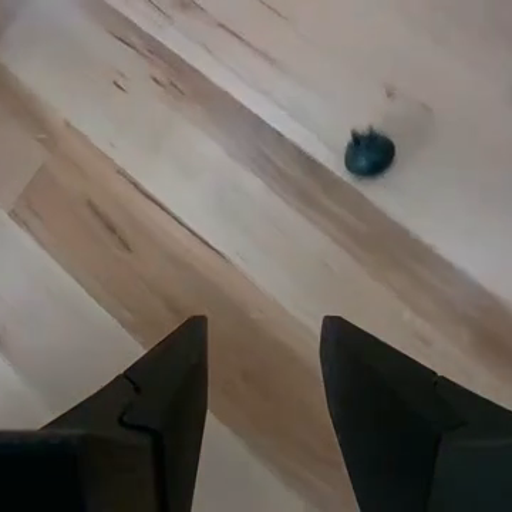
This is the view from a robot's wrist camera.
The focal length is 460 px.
Input: Distance from the jaw tips to the dark berry at 371,151 along the approach axis?
Output: 4.4 cm
Input: sideways offset the dark berry at 371,151 vs gripper
Output: right: 3.2 cm
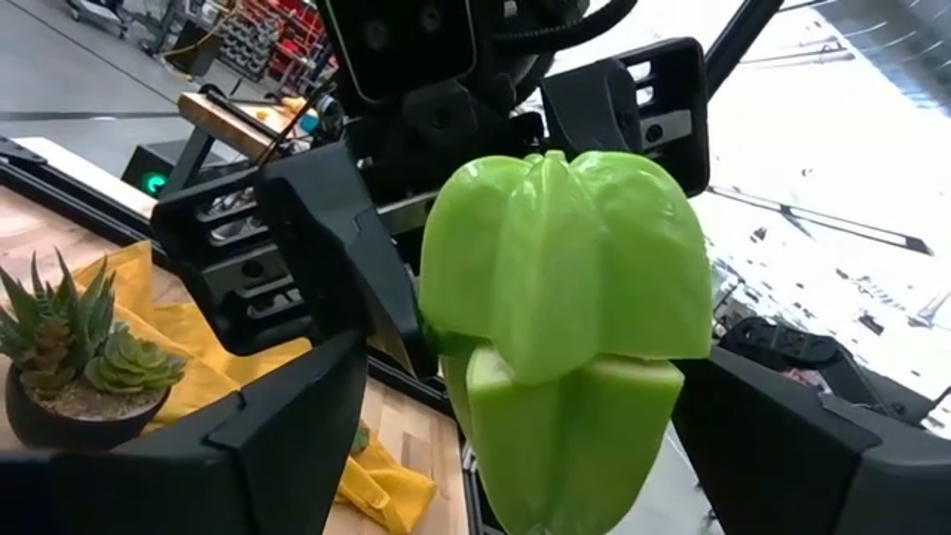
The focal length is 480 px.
Input: sideways offset the pepper at 565,297 vs gripper
Output: right: 0.3 cm
